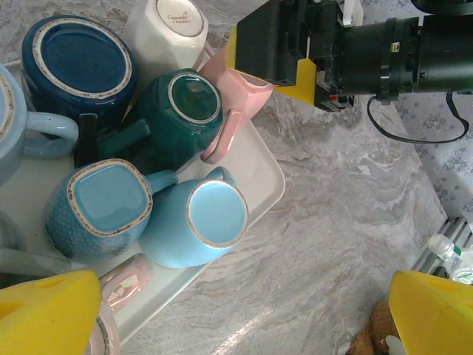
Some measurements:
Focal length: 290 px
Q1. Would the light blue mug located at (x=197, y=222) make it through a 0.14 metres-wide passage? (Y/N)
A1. Y.

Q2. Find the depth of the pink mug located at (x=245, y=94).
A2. The depth is 0.284 metres.

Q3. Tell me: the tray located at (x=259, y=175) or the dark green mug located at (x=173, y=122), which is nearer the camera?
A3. The dark green mug is nearer.

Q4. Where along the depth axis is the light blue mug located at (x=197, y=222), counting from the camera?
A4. About 0.223 metres from the camera.

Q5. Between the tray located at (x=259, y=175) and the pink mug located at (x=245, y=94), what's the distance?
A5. Best guess: 0.143 metres.

